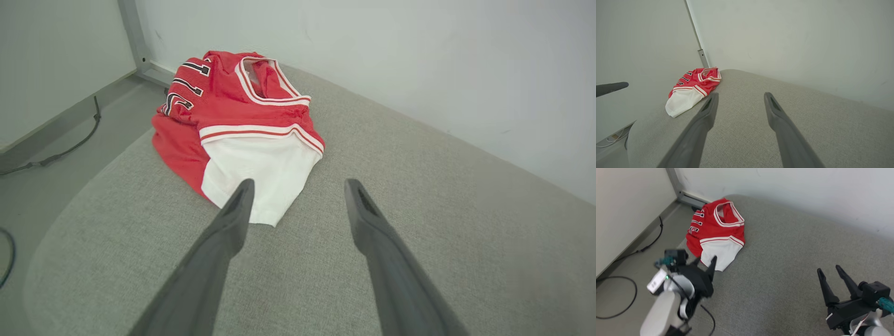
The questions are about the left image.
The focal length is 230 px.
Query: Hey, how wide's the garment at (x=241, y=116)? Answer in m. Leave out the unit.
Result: 0.206
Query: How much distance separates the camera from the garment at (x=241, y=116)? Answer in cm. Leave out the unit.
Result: 27.2
